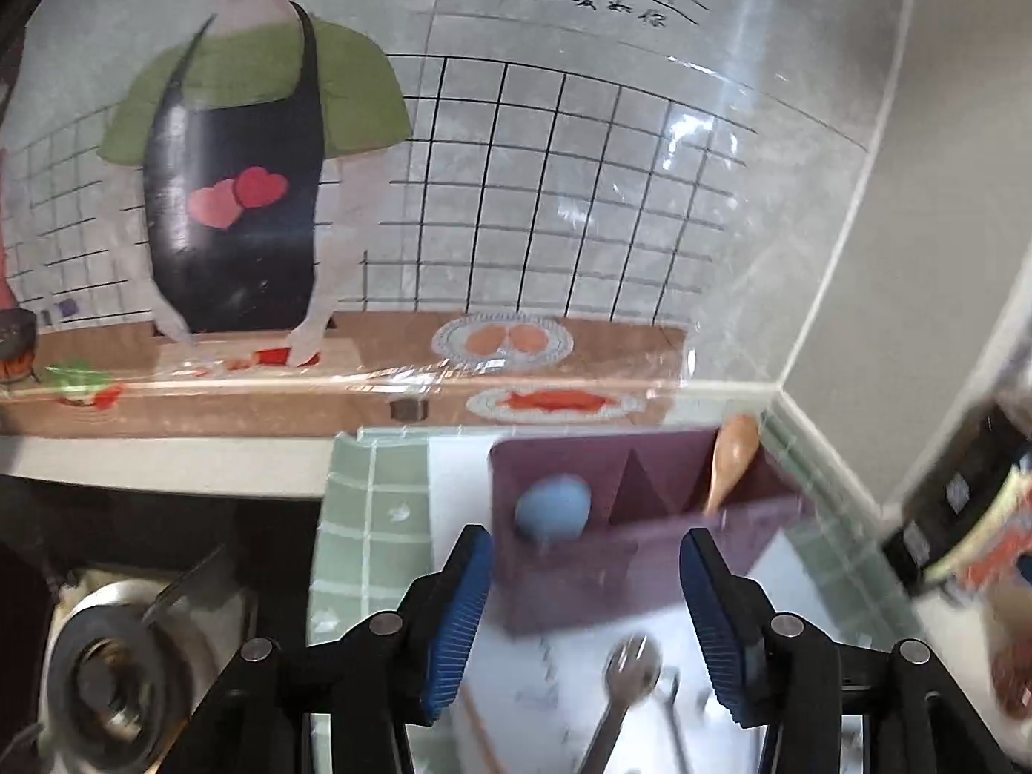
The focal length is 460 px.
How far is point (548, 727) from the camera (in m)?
0.221
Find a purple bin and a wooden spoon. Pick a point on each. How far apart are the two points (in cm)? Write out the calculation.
Purple bin: pixel (649, 481), depth: about 29.6 cm
Wooden spoon: pixel (736, 444), depth: about 30.6 cm
Gap across the image: about 6.7 cm
Depth gap = 30.6 - 29.6 = 1.0 cm
Straight-line distance = sqrt(gap across the image^2 + depth gap^2) = sqrt(6.7^2 + 1.0^2) = 6.8 cm
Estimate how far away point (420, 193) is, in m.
0.276
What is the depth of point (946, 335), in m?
0.288
